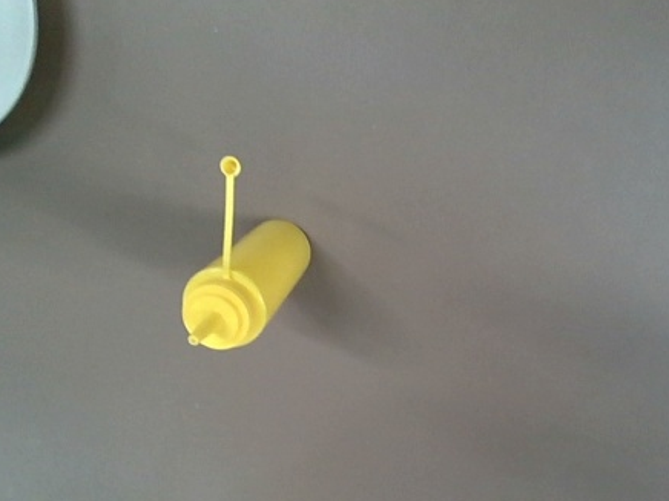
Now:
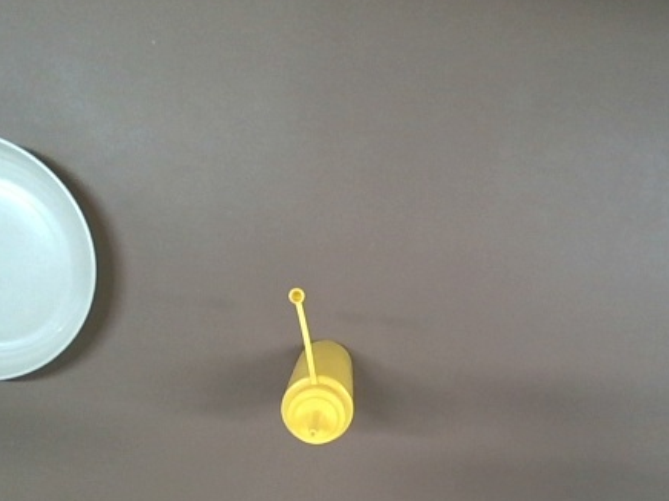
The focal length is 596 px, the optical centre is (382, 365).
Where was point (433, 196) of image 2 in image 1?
[464, 90]
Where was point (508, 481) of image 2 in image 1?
[440, 437]
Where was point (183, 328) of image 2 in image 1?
[131, 152]
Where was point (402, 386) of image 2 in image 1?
[359, 301]
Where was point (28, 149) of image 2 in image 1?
out of view
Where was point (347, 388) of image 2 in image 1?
[269, 293]
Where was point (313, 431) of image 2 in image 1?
[206, 333]
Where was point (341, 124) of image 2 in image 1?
out of view
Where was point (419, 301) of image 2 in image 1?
[407, 211]
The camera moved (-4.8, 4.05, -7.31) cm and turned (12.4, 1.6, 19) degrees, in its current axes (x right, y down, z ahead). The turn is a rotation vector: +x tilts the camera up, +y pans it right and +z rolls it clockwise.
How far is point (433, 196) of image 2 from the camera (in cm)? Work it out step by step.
Same point in image 1: (464, 90)
Lens distortion: small
Without the rotation = (464, 90) rotated by (-12.4, -1.6, -19) degrees = (375, 225)
Shift in x = 375 - 433 = -58 px
Pixels from centre = 375 - 382 = -7 px
Depth = (focal length * move right - pixels from centre * move ahead) / shift = (596 * (-4.8) - (-7) * (-7.31)) / (-58) = (-2860.8 - 51.17) / (-58) = -2911.97 / (-58) = 50.2 cm
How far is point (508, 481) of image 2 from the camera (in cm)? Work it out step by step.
Same point in image 1: (440, 437)
Lens distortion: small
Without the rotation = (440, 437) rotated by (-12.4, -1.6, -19) degrees = (469, 549)
Shift in y = 549 - 481 = 68 px
Pixels from centre = 549 - 365 = 184 px
Depth = (focal length * move down - pixels from centre * move ahead) / shift = (596 * 4.05 - 184 * (-7.31)) / 68 = (2413.8 - (-1345.04)) / 68 = 3758.84 / 68 = 55.3 cm
